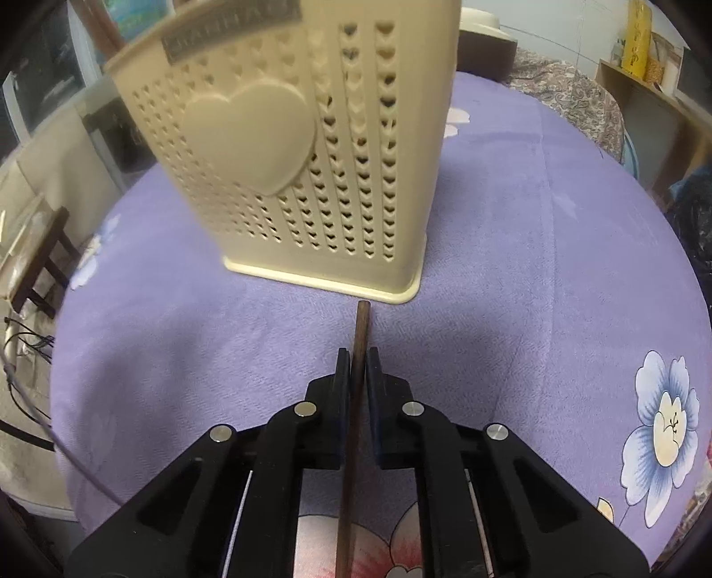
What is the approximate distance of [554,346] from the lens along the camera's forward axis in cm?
12.7

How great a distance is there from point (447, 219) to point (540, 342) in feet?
0.344

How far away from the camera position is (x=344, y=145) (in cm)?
7.6

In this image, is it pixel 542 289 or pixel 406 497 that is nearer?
pixel 406 497

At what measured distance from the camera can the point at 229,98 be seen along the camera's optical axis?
0.065m

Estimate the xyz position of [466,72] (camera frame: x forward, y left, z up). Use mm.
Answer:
(444, -250, 491)

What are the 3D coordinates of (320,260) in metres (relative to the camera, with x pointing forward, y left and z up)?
(0.139, 0.019, 0.014)

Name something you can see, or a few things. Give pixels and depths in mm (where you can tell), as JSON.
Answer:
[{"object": "brown chopstick", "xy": [356, 386]}, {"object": "holder", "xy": [289, 146], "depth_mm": 80}]

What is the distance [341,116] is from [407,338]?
0.356 ft

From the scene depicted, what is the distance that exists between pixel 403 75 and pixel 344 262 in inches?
3.67

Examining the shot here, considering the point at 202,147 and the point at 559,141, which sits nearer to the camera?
the point at 202,147

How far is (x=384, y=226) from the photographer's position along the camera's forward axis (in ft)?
0.347

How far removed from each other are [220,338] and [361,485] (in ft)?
0.368

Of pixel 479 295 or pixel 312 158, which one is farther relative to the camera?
pixel 479 295

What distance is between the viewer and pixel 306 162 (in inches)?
3.36

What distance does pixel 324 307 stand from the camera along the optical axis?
15.4 centimetres

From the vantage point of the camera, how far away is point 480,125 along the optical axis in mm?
266

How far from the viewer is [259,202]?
0.363 ft
